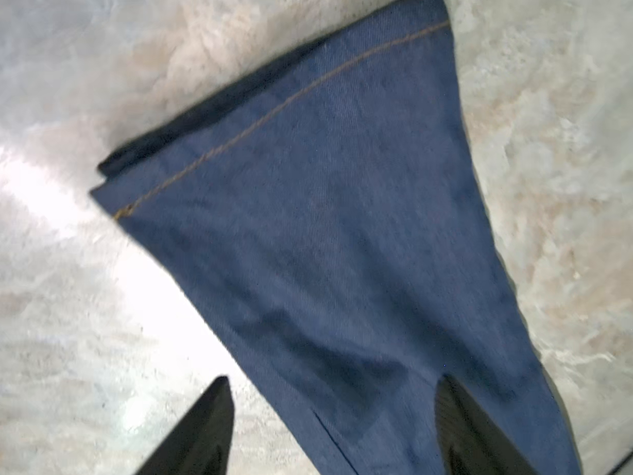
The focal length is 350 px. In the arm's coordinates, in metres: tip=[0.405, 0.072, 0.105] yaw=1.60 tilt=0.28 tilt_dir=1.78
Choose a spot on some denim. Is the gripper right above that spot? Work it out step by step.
Denim: at (301, 198)
Going straight down, the gripper lands at: (286, 219)
Offset right in the image ≈ 0.008 m
Offset up in the image ≈ 0.010 m
Image right, in the arm's axes = (cos(yaw), sin(yaw)) = (cos(1.60), sin(1.60)) = (-0.029, 1.000)
Image up, in the arm's axes = (-sin(yaw), cos(yaw)) = (-1.000, -0.029)
Move = offset right * image right + offset up * image up = 0.008 * (-0.029, 1.000) + 0.010 * (-1.000, -0.029) = (-0.010, 0.008) m
New position = tip + move = (0.405, 0.072) + (-0.010, 0.008) = (0.395, 0.080) m
Distance to move = sqrt((-0.010)^2 + 0.008^2) = 0.013 m
Lined up (within 0.02 m)? 0.013 < 0.02, so yes
